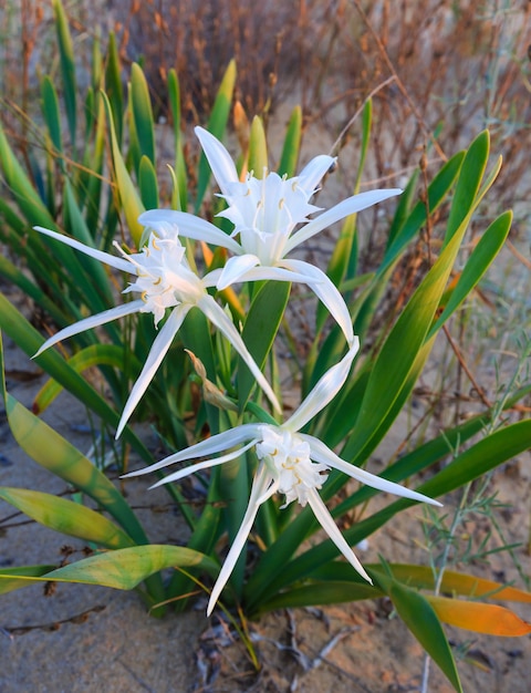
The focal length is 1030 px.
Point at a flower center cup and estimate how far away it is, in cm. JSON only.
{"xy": [267, 214], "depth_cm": 35.3}
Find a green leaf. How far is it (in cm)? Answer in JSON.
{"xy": [125, 183], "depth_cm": 44.6}
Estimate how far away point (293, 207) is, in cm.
35.2
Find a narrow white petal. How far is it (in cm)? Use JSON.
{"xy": [242, 531], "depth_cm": 32.9}
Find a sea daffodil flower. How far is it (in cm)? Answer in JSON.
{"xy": [283, 467], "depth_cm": 32.7}
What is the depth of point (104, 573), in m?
0.349
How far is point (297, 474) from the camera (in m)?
0.329
